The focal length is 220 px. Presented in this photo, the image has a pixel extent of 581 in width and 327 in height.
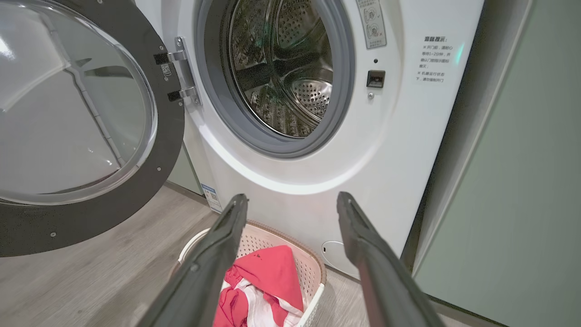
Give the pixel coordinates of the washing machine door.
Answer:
[77,117]

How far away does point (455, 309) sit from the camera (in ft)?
1.58

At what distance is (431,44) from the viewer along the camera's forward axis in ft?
0.77

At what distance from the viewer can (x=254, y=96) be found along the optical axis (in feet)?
2.03

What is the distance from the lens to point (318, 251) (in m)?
0.56

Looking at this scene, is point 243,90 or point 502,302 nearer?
point 502,302

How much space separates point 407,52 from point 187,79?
1.455 feet

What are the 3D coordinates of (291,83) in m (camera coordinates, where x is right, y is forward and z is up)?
(0.006, 0.733, 0.269)

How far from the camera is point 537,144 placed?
0.771 feet

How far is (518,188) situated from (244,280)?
490mm

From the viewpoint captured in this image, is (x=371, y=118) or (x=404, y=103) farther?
(x=371, y=118)

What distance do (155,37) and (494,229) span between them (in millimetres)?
663

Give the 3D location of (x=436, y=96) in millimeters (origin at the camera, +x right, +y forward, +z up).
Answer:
(175, 259, 82)

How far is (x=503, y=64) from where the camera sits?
218 millimetres

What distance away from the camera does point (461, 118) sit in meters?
0.28

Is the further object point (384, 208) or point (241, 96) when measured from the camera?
point (241, 96)

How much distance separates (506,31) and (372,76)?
0.14 m

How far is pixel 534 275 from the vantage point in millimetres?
312
